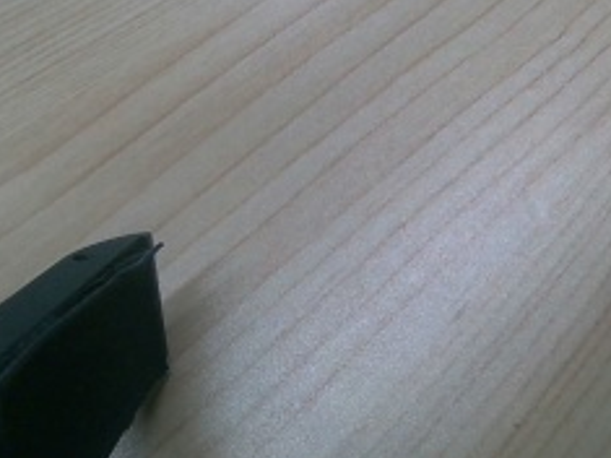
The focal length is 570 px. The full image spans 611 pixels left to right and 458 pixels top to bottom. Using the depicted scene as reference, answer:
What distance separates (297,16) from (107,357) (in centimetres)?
9.0

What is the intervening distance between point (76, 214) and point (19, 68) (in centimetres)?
4.2

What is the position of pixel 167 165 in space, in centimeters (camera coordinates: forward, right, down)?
(11.8, -2.7, -1.3)

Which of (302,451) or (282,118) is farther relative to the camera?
(282,118)

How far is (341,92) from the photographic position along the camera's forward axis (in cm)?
12.1

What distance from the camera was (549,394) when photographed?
0.089 meters

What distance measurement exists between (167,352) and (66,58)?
0.074 metres

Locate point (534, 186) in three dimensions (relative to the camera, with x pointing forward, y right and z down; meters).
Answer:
(0.106, 0.045, -0.008)

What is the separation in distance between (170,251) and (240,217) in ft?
0.047

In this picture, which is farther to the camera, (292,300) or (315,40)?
(315,40)

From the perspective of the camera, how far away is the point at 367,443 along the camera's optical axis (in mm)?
90

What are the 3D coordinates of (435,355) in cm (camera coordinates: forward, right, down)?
(9.5, 2.2, 2.2)

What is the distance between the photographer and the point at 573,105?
0.370 feet

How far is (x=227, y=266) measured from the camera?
0.350ft

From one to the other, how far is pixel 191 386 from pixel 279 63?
0.070m

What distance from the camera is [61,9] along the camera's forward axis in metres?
0.141

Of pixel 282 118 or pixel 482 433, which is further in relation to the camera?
pixel 282 118

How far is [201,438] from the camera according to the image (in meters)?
0.095

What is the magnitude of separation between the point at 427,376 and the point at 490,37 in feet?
0.253

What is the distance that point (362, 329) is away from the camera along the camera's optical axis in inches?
3.87

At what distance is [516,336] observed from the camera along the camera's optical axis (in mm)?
94
